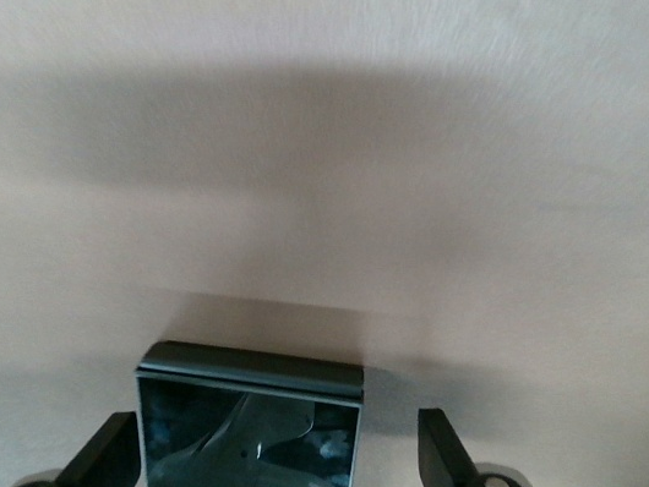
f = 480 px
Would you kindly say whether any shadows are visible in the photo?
Yes, there are soft shadows across the surface.
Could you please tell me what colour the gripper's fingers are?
The gripper's fingers are black.
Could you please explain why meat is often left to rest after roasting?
Resting lets the juices settle back through the meat, so fewer run out when it is carved.
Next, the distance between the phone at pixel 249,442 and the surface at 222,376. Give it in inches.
0.9
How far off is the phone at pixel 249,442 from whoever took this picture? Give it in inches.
5.8
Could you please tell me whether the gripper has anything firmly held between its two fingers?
No, the gripper isn't firmly holding anything, as there is a clear gap beside its right finger.
